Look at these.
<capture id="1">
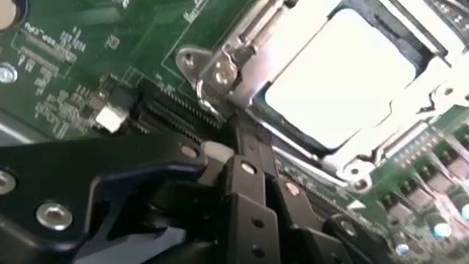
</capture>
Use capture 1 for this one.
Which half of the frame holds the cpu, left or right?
Right
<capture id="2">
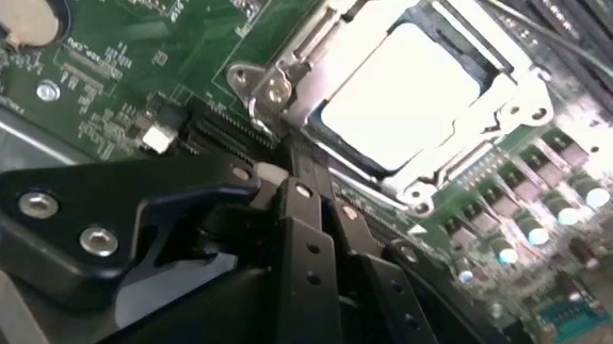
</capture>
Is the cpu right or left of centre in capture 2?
Right
